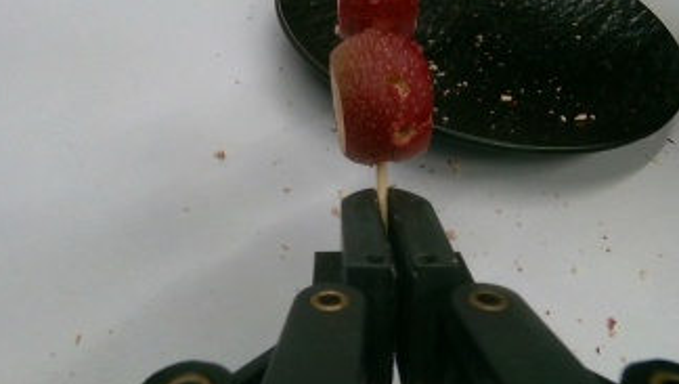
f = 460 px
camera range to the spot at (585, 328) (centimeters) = 15.3
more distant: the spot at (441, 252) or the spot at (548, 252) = spot at (548, 252)
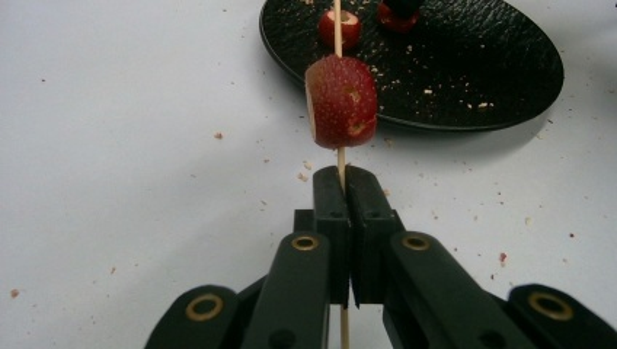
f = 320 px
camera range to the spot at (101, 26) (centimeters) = 23.5
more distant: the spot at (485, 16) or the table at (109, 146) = spot at (485, 16)
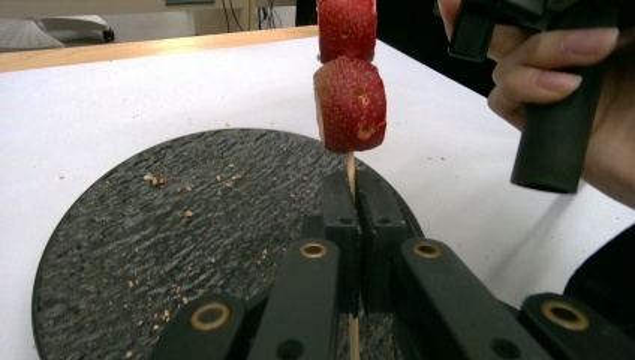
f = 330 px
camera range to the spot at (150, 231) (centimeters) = 18.9
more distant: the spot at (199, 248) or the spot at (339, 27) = spot at (199, 248)
